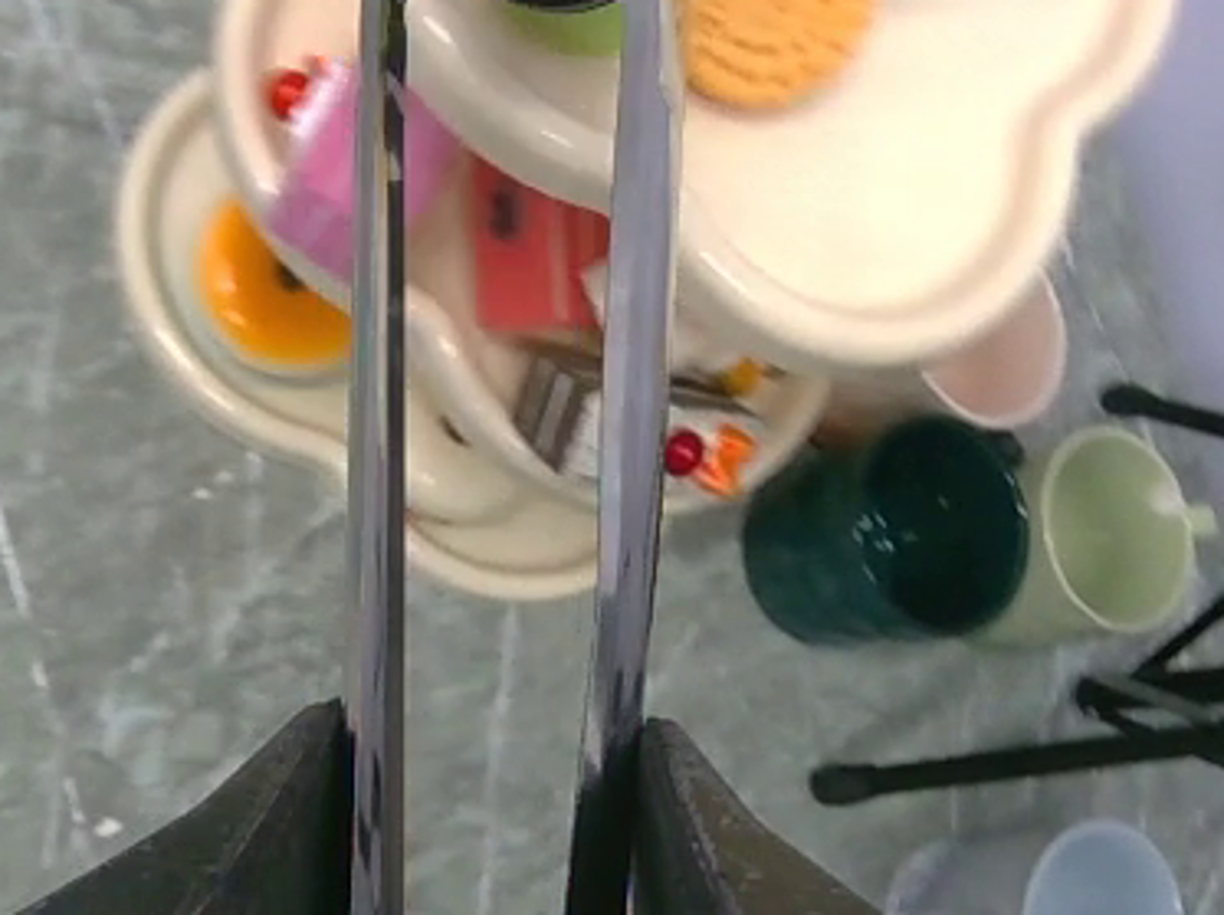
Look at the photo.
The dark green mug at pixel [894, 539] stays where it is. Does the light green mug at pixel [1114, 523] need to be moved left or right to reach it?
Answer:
Left
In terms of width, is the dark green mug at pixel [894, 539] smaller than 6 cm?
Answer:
Nope
